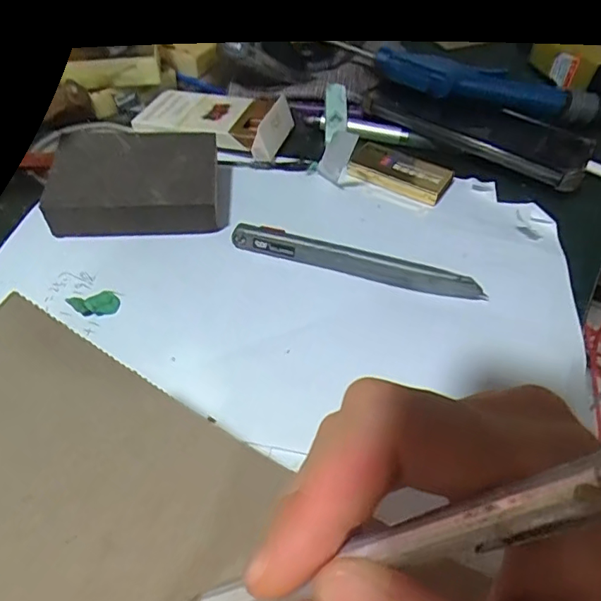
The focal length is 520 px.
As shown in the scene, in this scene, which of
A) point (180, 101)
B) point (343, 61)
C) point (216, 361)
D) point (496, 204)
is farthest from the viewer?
point (343, 61)

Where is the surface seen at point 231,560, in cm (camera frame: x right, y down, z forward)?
(-2.1, 7.7, 15.5)

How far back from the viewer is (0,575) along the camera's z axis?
0.12 metres

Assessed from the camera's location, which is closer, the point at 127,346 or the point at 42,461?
the point at 42,461

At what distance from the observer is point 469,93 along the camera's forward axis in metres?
0.42

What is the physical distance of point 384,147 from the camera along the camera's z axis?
1.275ft

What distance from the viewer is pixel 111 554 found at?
0.446 ft

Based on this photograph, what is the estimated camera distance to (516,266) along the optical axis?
31.4cm

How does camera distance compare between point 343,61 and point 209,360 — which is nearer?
point 209,360

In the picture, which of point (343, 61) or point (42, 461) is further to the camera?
point (343, 61)

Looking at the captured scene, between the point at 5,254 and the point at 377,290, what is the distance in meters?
0.21

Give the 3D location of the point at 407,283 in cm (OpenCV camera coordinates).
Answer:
(6.0, -1.0, 29.5)

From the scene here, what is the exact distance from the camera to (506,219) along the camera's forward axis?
345mm

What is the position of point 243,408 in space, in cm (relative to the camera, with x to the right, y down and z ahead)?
(-2.6, 4.9, 24.0)

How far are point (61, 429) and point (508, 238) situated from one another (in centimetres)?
28.4

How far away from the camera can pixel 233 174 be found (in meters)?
0.38

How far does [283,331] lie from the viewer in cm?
27.5

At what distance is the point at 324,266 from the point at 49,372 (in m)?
0.18

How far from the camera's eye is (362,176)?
37.1 cm

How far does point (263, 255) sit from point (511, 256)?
0.499 ft

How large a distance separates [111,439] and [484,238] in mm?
260

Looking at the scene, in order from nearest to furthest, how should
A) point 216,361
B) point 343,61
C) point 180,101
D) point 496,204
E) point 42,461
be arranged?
point 42,461 < point 216,361 < point 496,204 < point 180,101 < point 343,61

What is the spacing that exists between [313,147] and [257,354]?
0.21 meters
